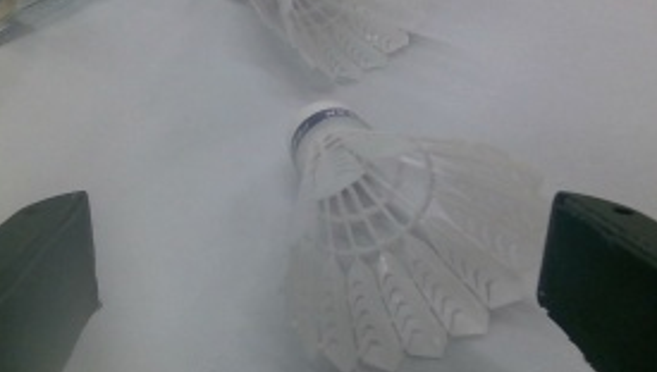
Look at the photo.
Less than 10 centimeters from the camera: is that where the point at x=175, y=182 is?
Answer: no
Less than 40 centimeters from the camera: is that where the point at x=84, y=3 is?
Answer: yes
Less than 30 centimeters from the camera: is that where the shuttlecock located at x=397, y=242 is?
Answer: yes
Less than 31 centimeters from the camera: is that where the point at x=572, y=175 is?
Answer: yes
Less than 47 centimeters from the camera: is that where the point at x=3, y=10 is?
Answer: yes
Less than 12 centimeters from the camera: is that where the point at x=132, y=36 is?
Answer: no
